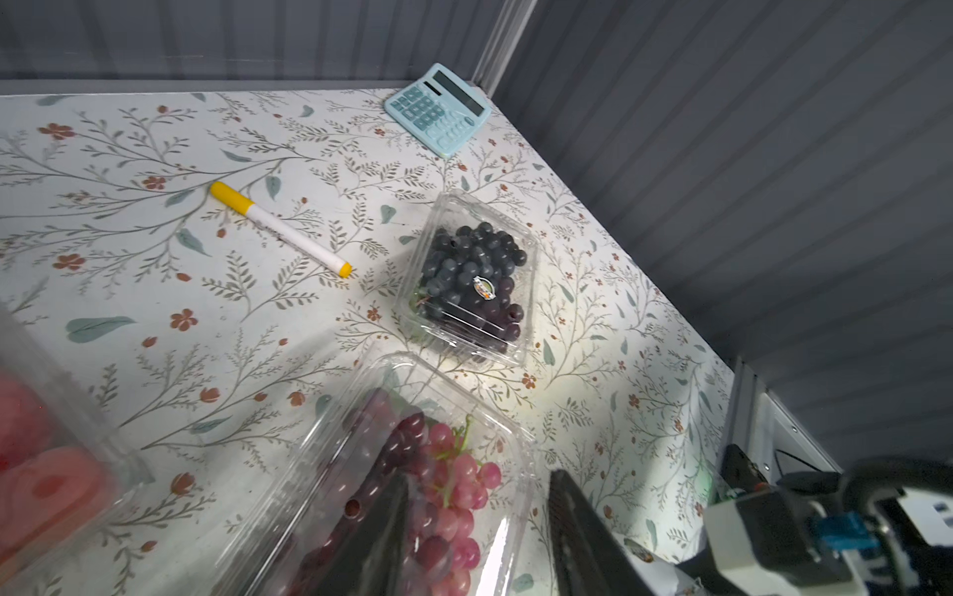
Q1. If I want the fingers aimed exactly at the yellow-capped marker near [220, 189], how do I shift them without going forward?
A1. Left 235 mm, then up 32 mm.

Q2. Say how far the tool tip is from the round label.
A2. 228 mm.

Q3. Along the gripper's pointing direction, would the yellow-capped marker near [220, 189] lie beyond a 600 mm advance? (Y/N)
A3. N.

